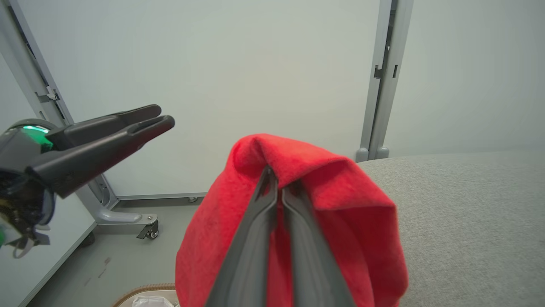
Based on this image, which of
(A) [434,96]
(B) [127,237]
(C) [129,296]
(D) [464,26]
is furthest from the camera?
(B) [127,237]

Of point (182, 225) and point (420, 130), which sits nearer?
point (420, 130)

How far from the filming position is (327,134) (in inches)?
26.72

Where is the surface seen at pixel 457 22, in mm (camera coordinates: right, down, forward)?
(484, -339, 516)

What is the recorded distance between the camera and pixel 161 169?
2.445 ft

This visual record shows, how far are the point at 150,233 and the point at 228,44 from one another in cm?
64.9

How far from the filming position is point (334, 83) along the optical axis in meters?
0.604

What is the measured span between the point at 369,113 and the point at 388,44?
0.633ft

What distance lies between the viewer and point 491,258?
215 mm

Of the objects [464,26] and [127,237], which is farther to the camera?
[127,237]

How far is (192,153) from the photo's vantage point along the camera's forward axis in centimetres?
71.4

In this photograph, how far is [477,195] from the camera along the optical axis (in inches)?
11.63

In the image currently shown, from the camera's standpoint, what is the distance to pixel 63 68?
0.578 m

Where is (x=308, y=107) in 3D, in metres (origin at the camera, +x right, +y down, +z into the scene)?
(0.112, -0.139, 0.637)

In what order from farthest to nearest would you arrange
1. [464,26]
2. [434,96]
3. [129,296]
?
[434,96] > [464,26] > [129,296]

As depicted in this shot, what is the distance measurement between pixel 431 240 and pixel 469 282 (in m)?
0.056

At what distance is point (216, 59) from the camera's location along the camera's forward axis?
22.59 inches

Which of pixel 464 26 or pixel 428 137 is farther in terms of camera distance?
pixel 428 137

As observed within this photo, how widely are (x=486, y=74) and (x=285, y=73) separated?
58.4 cm

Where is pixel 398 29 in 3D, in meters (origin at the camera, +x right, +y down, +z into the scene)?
(0.332, -0.324, 0.536)

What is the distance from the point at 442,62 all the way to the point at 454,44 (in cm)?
5.1

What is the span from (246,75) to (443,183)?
0.516 metres

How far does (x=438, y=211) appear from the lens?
0.284 m
